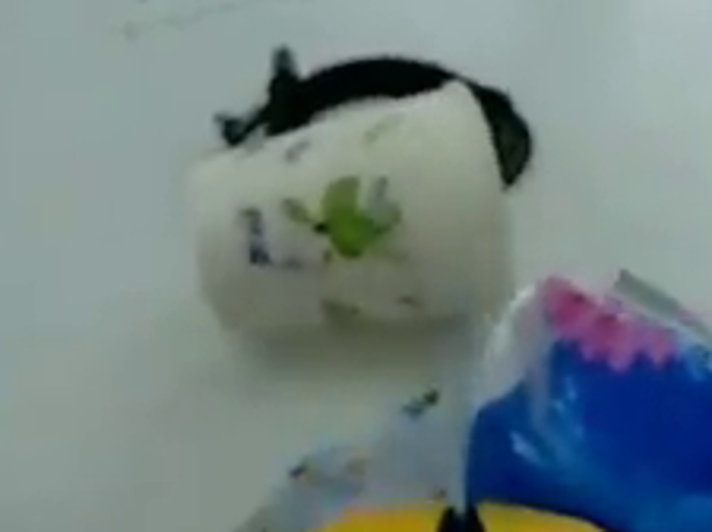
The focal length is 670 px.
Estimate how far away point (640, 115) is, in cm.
32.8
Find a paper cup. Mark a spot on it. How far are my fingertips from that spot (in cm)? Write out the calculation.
Where the fingertips would meet: at (441, 479), depth ≈ 12.4 cm
Paper cup: at (368, 213), depth ≈ 17.1 cm
Forward = object depth - fingertip depth = 17.1 - 12.4 = 4.7 cm
Right of the fingertips ≈ -1.9 cm
Down from the fingertips ≈ -5.2 cm
Total distance = sqrt(forward^2 + right^2 + down^2) = sqrt(4.7^2 + (-1.9)^2 + (-5.2)^2) = 7.3 cm
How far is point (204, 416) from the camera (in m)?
0.178
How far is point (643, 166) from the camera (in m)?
0.295
